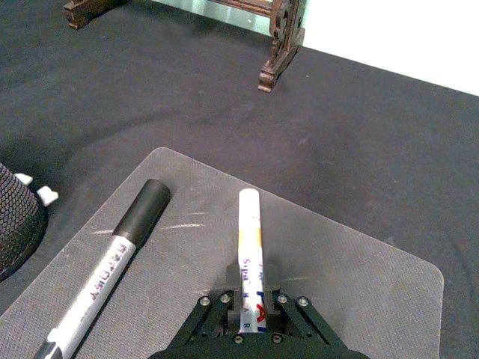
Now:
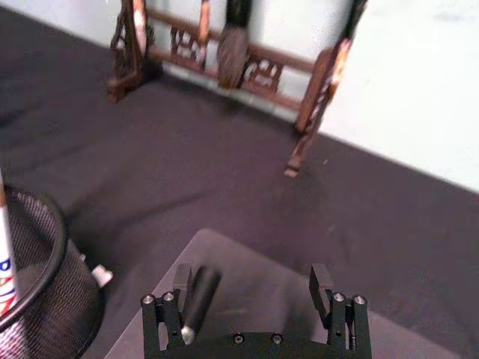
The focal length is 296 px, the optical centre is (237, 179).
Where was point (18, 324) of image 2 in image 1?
out of view
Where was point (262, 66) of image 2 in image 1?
out of view
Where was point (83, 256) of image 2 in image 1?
[28, 178]
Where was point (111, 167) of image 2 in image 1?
[66, 93]
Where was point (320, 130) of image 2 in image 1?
[304, 46]
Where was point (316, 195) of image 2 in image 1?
[291, 109]
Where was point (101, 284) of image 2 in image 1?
[45, 204]
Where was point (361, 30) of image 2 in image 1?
out of view
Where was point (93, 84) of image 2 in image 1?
[54, 14]
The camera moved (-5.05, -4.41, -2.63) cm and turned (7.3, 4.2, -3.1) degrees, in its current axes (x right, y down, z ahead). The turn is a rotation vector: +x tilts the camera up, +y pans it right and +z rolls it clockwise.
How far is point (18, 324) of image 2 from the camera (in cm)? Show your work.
Match in image 1: out of view, so can't triangulate
Depth by eye ≈ 13.1 cm
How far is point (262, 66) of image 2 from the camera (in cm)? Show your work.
Match in image 1: out of view, so can't triangulate
Depth by eye ≈ 31.9 cm
